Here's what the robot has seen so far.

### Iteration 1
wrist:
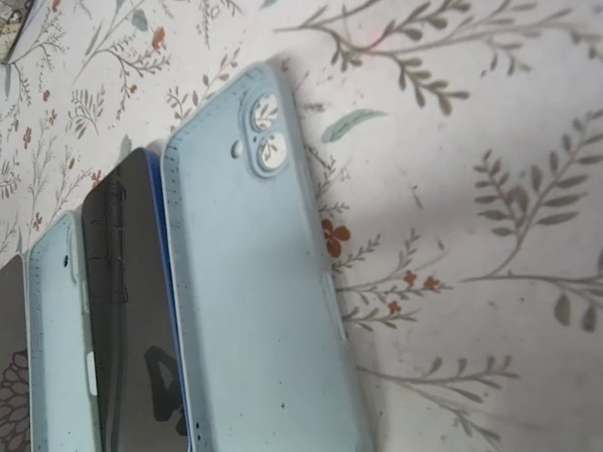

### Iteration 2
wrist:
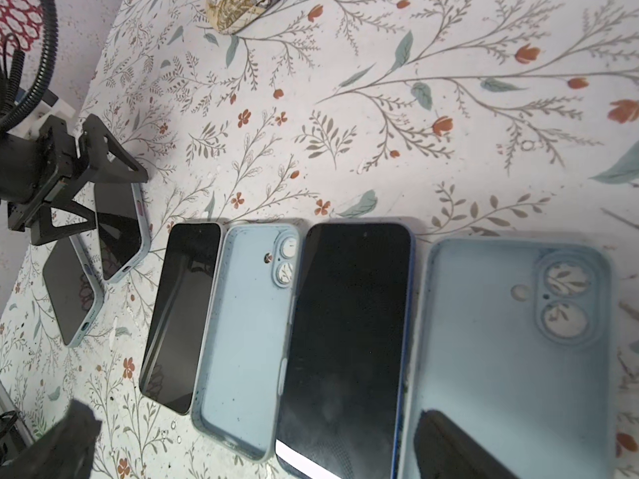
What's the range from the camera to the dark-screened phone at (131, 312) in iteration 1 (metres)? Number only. 0.20
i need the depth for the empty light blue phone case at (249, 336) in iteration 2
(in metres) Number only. 0.24
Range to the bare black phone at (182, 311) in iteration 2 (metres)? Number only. 0.27
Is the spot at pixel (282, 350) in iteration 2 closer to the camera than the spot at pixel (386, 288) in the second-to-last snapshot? nope
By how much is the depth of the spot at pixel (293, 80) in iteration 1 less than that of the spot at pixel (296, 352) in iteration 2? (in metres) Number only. 0.04
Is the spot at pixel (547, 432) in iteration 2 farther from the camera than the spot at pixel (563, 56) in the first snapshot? yep
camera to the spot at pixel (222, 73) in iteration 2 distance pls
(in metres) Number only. 0.34
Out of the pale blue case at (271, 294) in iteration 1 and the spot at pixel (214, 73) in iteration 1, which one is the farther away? spot at pixel (214, 73) in iteration 1
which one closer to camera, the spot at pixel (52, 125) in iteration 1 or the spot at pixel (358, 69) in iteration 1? spot at pixel (358, 69) in iteration 1
